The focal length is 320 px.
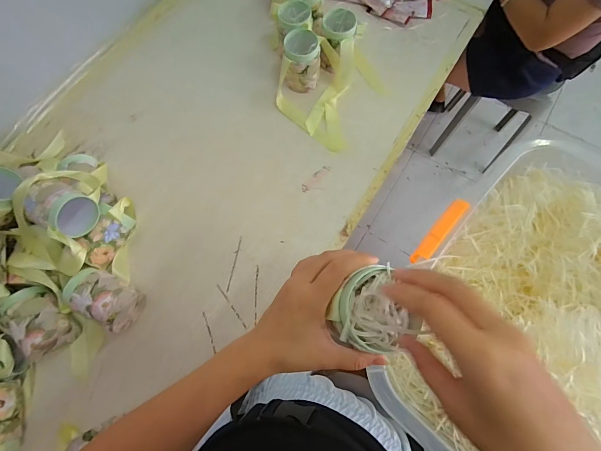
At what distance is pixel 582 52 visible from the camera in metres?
0.85

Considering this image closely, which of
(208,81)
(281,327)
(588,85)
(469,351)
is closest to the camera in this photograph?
(469,351)

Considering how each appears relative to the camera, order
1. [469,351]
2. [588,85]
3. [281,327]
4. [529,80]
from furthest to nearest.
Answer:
[588,85]
[529,80]
[281,327]
[469,351]

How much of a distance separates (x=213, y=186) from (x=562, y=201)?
0.58 m

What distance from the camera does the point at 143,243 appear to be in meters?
0.58

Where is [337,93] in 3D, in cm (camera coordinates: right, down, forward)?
(7.7, -27.4, 65.7)

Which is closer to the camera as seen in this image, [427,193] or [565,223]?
[565,223]

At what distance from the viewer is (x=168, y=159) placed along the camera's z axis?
0.63 m

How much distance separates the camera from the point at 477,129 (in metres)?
1.47

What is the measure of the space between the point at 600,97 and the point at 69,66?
2047 mm

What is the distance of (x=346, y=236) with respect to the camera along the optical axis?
1.872 ft

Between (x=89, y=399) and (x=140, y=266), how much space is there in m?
0.22

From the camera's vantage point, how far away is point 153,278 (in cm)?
55.7

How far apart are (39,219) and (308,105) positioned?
0.50 m

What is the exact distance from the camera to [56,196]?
1.517ft

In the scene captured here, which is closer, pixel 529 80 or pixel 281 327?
pixel 281 327

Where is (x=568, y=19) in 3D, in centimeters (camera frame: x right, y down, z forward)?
(56.9, -43.8, 67.4)

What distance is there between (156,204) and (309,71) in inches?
15.45

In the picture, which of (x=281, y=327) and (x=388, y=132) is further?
(x=388, y=132)

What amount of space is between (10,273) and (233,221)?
34.6cm

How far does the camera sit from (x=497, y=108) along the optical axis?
1470 mm

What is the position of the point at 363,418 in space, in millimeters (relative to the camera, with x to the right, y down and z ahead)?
(74, 223, 368)

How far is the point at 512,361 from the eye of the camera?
16.7 centimetres
